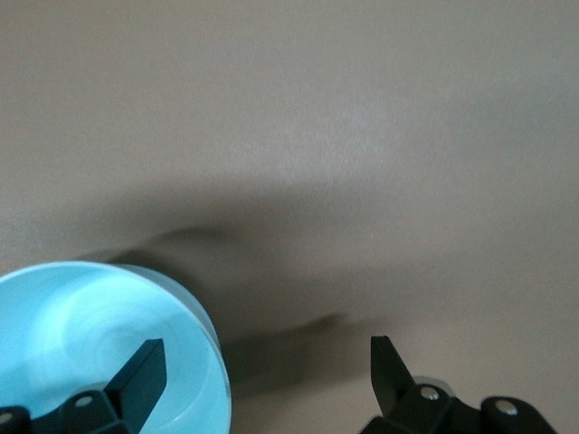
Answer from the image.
Point x=28, y=95 is how far from point x=126, y=399 (inches)?
6.1
Where along the depth axis is point x=28, y=95, counting from the camera (inches)?
6.8
What is the depth value of point x=556, y=265 (inches)?
7.5
Measured from the camera, is point x=126, y=399 farther than point x=80, y=323? (yes/no)
No.
How far away does point x=232, y=306 sit from the point where this was shot (inches)?
7.3
